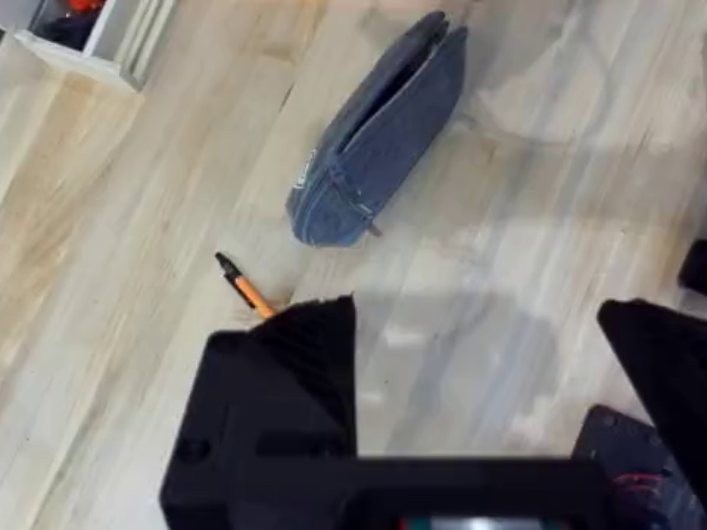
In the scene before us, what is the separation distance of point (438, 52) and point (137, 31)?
0.311 metres

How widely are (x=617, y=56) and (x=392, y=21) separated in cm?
22.1

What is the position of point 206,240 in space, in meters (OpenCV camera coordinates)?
(-0.143, -0.024, 0.526)

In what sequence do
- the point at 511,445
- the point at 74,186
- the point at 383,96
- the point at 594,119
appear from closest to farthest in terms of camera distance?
the point at 383,96 → the point at 511,445 → the point at 594,119 → the point at 74,186

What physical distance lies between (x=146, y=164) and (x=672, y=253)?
0.510m

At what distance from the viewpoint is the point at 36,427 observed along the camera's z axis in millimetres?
514

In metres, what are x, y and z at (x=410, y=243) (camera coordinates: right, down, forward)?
(0.054, -0.020, 0.509)

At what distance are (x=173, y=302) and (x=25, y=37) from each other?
0.290 meters

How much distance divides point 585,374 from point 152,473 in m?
0.407

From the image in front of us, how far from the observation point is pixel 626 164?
1.646 ft

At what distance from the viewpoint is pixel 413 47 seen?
0.442 meters

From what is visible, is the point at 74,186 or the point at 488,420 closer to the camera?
the point at 488,420

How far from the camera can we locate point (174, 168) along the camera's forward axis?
0.539 metres

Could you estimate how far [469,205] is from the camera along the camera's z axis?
1.670 ft

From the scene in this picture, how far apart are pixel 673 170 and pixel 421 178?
233mm

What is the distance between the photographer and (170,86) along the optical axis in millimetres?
552

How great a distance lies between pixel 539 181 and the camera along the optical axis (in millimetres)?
506

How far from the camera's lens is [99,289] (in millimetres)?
528

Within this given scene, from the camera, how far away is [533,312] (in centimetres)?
49.0

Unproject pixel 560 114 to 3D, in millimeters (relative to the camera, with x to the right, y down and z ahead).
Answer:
(198, -145, 514)

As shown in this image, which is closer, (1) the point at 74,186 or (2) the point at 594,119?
(2) the point at 594,119

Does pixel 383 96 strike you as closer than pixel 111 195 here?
Yes

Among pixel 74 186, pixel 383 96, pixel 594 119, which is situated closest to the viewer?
pixel 383 96
